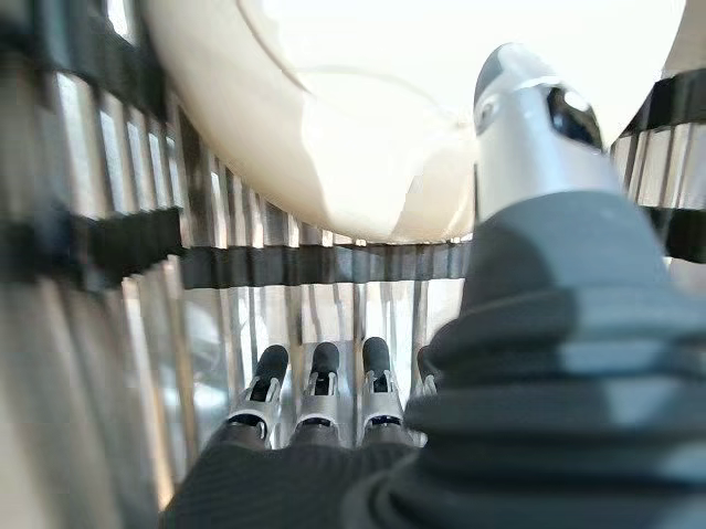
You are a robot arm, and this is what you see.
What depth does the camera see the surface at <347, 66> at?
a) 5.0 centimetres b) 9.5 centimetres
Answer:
b
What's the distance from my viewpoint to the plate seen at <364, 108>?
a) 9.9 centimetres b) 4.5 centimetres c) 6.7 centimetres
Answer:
a
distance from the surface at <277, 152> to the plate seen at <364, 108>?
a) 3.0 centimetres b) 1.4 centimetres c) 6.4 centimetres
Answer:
a
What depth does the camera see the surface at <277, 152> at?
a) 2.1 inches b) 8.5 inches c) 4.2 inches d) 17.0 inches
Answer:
c
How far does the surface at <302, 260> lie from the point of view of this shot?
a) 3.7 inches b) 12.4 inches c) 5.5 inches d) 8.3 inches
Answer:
c
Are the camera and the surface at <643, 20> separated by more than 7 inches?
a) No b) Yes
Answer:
a
